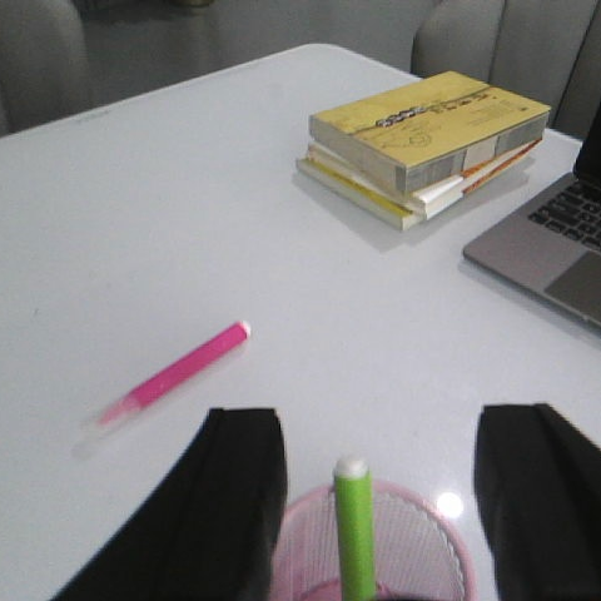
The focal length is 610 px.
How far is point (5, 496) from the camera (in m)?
0.363
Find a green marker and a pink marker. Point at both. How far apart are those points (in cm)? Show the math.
Green marker: at (351, 475), depth ≈ 25.6 cm
Pink marker: at (207, 353), depth ≈ 43.7 cm
Gap in the image plane ≈ 11.0 cm
Depth gap = 43.7 − 25.6 = 18.1 cm
Total distance = √(gap in the image plane² + depth gap²) = √(11.0² + 18.1²) = 21.2 cm
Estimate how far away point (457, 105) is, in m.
0.653
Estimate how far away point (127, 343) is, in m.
0.457
